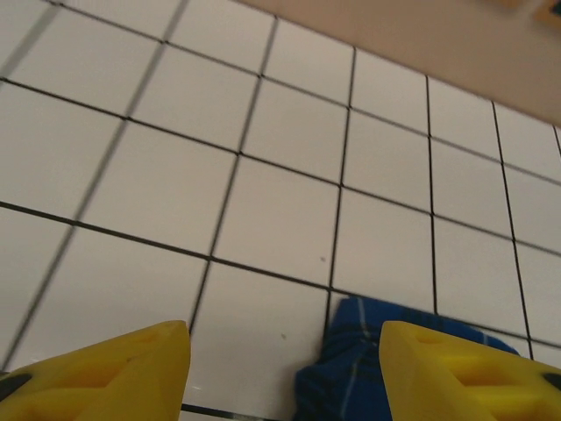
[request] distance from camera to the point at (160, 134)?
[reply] Close to 296 millimetres.
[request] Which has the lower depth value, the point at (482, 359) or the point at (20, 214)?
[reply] It looks like the point at (482, 359) is nearer.
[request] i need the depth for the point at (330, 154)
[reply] It's 339 millimetres away.
